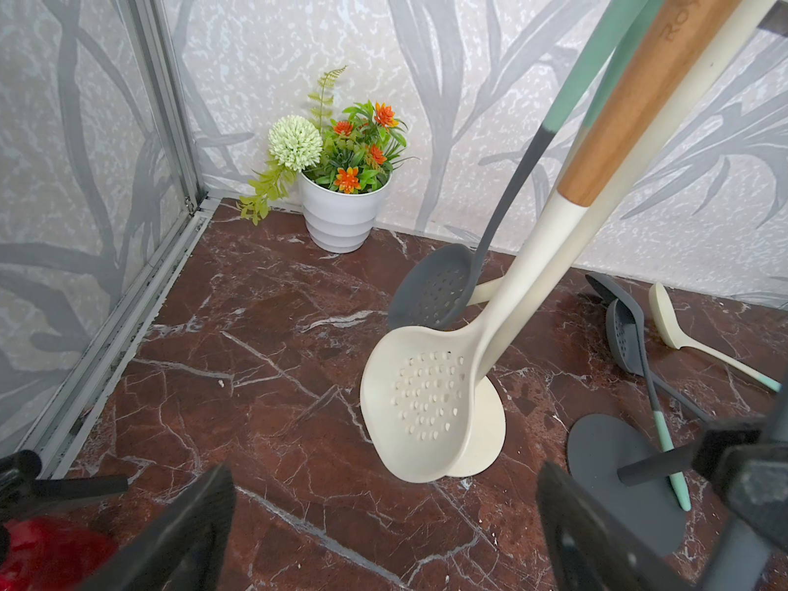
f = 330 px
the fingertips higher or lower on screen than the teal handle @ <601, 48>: Lower
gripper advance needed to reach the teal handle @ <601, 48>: 10.6 centimeters
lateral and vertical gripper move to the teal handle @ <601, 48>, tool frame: Right: 9.0 centimeters, up: 11.2 centimeters
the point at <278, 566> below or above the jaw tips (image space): Below
